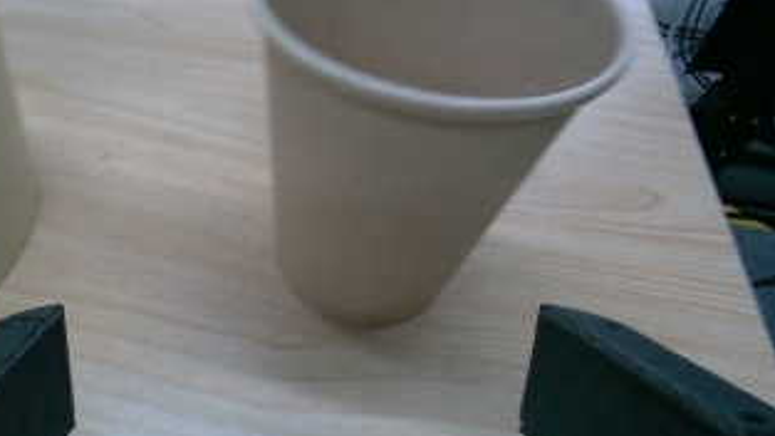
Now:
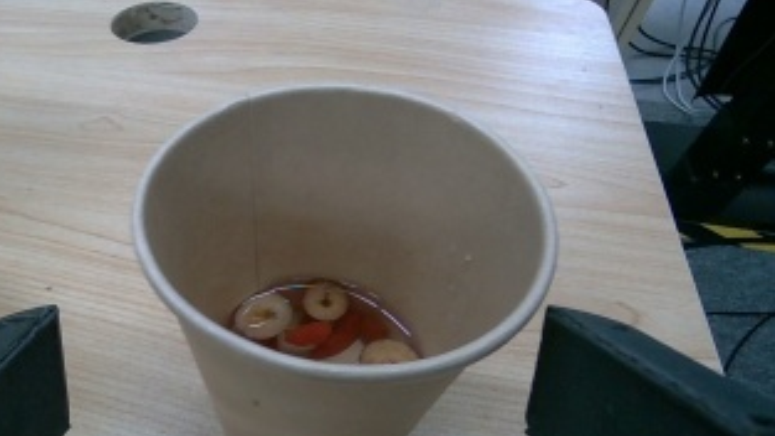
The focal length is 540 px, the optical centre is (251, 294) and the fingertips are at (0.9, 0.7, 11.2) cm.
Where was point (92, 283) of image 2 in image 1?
[147, 154]
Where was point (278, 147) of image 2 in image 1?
out of view
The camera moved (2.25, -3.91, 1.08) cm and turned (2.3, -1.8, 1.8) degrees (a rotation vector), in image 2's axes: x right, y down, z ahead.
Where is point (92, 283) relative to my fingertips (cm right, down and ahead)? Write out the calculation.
In image 1: (147, 154)
Lens distortion: small
Corrected for the turn = (147, 154) rotated by (-2.3, 1.8, -1.8) degrees = (161, 181)
Shift in y = 181 − 283 = -102 px
Pixels from centre = 181 − 294 = -113 px
Depth = (focal length × move down − pixels from centre × move ahead) / shift = (540 × (-3.91) − (-113) × 1.08) / (-102) = (-2111.4 − (-122.04)) / (-102) = -1989.36 / (-102) = 19.5 cm
Right of the camera = (x − centre x) × depth / focal length = (92 − 251) × 19.5 / 540 = -5.7 cm
Down from the camera = (y − centre y) × depth / focal length = (283 − 294) × 19.5 / 540 = -0.4 cm
Offset = (right, down, depth) − fingertips = (-5.7, -0.4, 19.5) − (0.9, 0.7, 11.2) = (-6.6, -1.1, 8.3) cm
If I closed now, would that point be between the fingertips? no
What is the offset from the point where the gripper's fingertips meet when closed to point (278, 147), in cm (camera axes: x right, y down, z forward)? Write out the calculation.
In image 1: out of view, so can't triangulate
Estimated depth ≈ 12.8 cm
Right of the camera = (x − centre x) × depth / focal length = (278 − 251) × 12.8 / 540 = 0.6 cm
Down from the camera = (y − centre y) × depth / focal length = (147 − 294) × 12.8 / 540 = -3.5 cm
Offset = (right, down, depth) − fingertips = (0.6, -3.5, 12.8) − (0.9, 0.7, 11.2) = (-0.3, -4.2, 1.6) cm
If I closed now, would that point be between the fingertips? no
